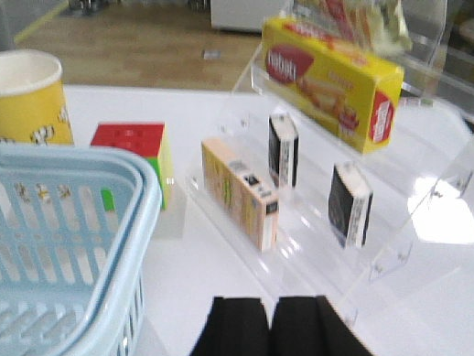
What's the as-the-crow-flies distance from the basket near 64,217 to the yellow nabati box near 340,84? Measure in centimetres.
29.6 centimetres
Check whether the width of the yellow nabati box is under 19 centimetres.
yes
If I'm looking through this camera, how far away is the yellow nabati box? Measure in centimetres.
45.4 centimetres
